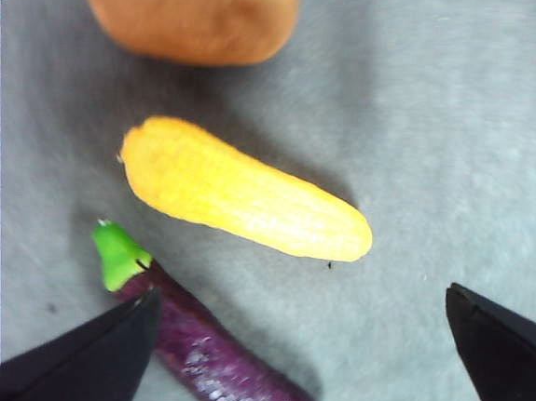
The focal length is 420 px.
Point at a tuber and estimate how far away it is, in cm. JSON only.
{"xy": [197, 21], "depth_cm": 17.8}
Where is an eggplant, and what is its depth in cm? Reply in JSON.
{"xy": [215, 363], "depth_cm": 20.4}
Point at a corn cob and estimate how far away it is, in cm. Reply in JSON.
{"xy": [244, 197], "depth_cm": 20.0}
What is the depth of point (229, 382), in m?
0.205
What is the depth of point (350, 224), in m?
0.220
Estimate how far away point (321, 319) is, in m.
0.257
